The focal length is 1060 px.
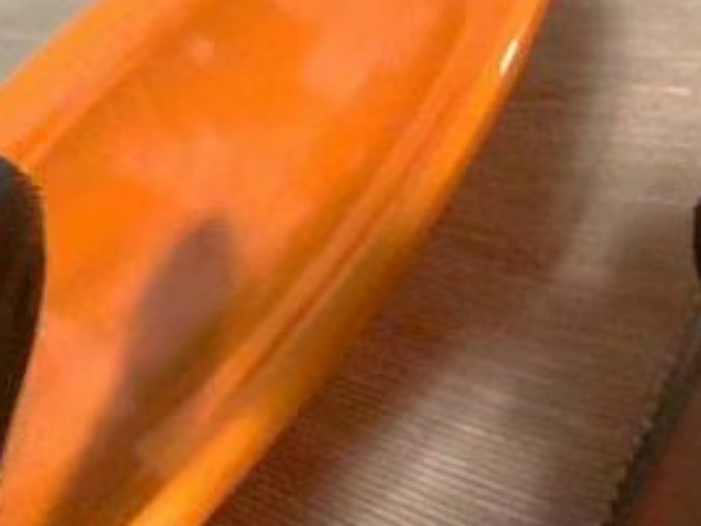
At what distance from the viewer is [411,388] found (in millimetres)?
175

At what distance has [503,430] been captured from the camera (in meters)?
0.162

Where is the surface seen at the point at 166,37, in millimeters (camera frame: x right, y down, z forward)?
(-42, -51, 233)

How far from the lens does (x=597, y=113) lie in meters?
0.212

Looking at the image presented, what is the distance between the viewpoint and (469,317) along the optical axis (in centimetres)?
18.2

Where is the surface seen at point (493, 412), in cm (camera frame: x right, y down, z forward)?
(2.1, 2.2, 16.5)

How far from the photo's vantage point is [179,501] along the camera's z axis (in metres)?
0.102

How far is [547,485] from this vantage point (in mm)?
153

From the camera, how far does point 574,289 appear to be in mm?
179

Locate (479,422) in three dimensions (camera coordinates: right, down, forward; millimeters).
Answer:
(19, 23, 164)

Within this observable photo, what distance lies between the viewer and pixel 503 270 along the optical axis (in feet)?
0.616

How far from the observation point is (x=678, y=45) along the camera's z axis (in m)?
0.219
